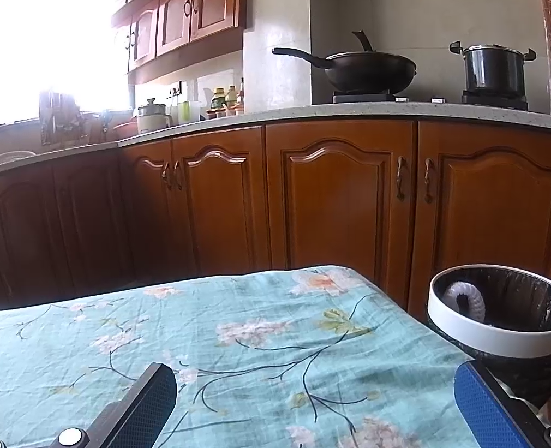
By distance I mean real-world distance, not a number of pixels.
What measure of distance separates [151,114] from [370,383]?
5.744 ft

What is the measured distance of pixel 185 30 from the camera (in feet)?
4.843

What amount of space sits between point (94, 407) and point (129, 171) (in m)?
1.406

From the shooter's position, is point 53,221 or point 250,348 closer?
point 250,348

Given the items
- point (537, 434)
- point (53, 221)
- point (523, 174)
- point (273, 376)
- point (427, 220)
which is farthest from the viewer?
point (53, 221)

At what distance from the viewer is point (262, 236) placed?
111.8 cm

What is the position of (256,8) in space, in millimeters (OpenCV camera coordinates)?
(-113, -956, 1283)

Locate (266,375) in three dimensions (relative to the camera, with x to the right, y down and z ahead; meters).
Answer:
(-0.010, 0.132, 0.279)

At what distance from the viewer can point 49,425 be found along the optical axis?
20.9 centimetres

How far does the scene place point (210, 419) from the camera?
8.98 inches

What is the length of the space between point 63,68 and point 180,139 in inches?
48.88

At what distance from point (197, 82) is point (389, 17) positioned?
1.134m

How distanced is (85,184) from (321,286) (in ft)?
4.471

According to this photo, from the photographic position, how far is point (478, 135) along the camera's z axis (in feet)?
2.252

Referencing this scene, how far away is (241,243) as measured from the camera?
1.177 metres

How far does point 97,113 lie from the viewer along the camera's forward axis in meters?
1.697

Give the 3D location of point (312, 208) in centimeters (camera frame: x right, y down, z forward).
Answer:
(10.8, -4.5, 99.0)

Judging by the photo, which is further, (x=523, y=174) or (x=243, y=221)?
(x=243, y=221)

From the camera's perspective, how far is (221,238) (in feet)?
4.026

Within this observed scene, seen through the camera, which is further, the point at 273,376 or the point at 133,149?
the point at 133,149

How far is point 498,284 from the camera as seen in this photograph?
427 millimetres

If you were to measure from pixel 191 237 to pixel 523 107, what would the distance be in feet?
4.096

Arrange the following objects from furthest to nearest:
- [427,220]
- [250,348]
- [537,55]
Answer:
1. [537,55]
2. [427,220]
3. [250,348]
